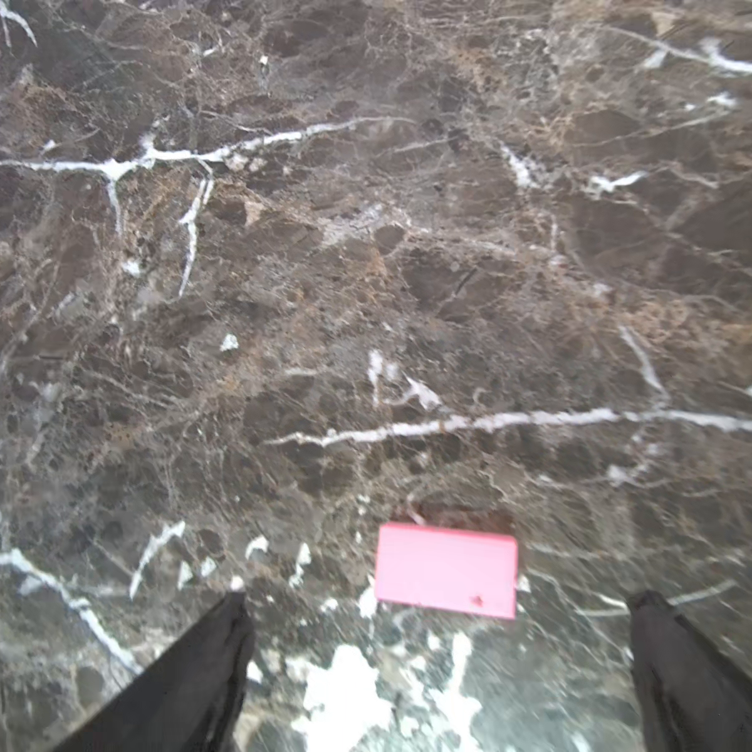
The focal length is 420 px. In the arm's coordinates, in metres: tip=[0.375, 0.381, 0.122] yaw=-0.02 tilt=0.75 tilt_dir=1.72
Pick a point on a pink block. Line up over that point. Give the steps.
Pink block: pixel (447, 580)
Going straight down, the gripper lands at: (472, 565)
Error right in the image ≈ -0.011 m
Error up in the image ≈ -0.005 m
Image right, in the arm's axes = (cos(yaw), sin(yaw)) = (cos(-0.02), sin(-0.02)) = (1.000, -0.020)
Image up, in the arm's axes = (-sin(yaw), cos(yaw)) = (0.020, 1.000)
Move = error right × image right + error up × image up = -0.011 × (1.000, -0.020) + (-0.005) × (0.020, 1.000) = (-0.011, -0.005) m
Goal = tip + move = (0.375, 0.381) + (-0.011, -0.005) = (0.364, 0.376) m
Distance to move = √((-0.011)² + (-0.005)²) = 0.012 m
Lined up already (within 0.02 m)? 0.012 < 0.02, so yes
